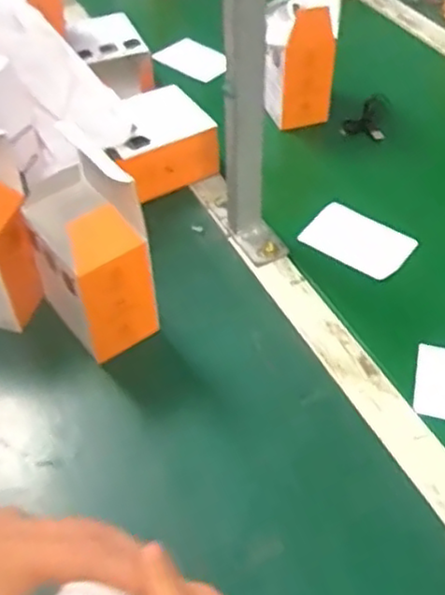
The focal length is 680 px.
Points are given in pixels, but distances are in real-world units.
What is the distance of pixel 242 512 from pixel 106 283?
0.197m

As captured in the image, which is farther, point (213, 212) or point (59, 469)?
point (213, 212)

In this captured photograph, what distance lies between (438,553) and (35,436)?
304mm

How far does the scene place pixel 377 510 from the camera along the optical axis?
48.2cm

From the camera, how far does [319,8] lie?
70.4 cm

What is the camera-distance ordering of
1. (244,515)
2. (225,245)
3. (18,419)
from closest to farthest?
(244,515)
(18,419)
(225,245)

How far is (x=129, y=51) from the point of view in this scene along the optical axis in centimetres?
79.1

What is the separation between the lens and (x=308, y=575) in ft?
1.527

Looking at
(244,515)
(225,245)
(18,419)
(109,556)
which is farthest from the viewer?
(225,245)

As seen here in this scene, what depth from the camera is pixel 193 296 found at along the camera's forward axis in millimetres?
628

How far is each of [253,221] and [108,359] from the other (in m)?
0.201

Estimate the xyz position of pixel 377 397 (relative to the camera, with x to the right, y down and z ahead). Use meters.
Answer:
(0.124, 0.080, 0.549)

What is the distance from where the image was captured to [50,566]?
33.3cm

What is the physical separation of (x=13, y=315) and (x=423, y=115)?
0.527 m

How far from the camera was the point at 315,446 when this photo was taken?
1.704ft

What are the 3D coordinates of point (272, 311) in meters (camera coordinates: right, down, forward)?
(0.045, 0.012, 0.614)

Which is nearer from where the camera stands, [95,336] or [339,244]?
[95,336]

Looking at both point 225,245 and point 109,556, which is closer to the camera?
point 109,556

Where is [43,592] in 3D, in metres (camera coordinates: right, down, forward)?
(-0.091, 0.150, 0.352)

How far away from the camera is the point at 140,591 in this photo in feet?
1.082

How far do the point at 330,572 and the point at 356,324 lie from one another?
0.232m

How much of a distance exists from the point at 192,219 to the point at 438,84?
35.9 cm

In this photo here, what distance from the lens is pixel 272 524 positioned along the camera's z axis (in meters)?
0.488
